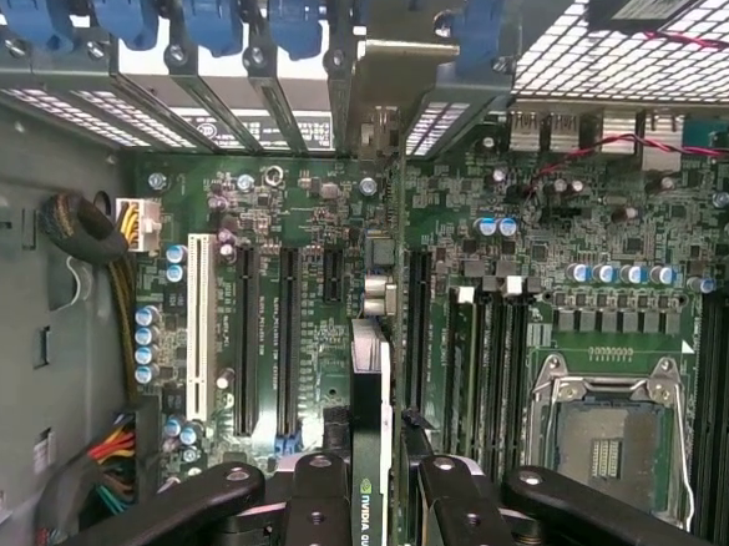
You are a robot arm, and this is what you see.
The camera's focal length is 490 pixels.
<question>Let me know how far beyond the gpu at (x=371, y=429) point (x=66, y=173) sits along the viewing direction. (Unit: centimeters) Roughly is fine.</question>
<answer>Around 5 cm</answer>
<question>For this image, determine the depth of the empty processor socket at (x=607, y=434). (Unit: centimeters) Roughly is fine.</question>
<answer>Around 24 cm</answer>
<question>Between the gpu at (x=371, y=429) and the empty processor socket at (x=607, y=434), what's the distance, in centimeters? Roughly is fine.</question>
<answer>Around 16 cm</answer>
